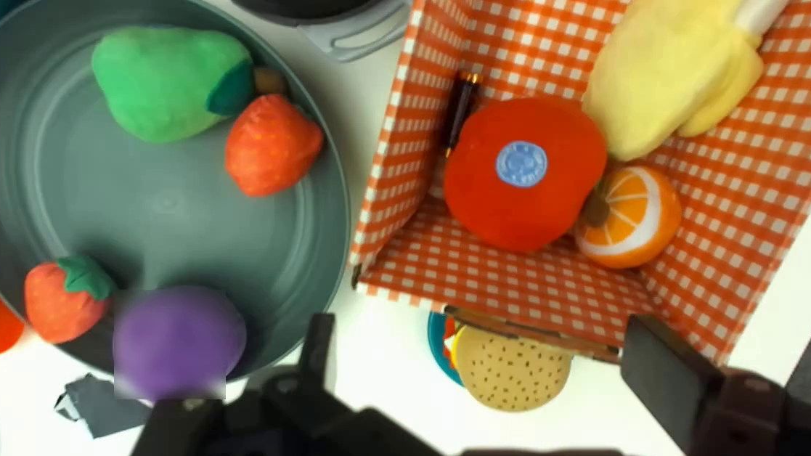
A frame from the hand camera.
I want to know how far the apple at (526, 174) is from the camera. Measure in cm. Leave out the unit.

25.6

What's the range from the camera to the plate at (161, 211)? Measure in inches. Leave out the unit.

14.0

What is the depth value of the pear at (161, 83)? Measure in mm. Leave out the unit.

270

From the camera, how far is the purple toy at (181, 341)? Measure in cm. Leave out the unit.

31.7

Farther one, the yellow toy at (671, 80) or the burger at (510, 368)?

burger

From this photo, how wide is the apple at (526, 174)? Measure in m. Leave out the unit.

0.069

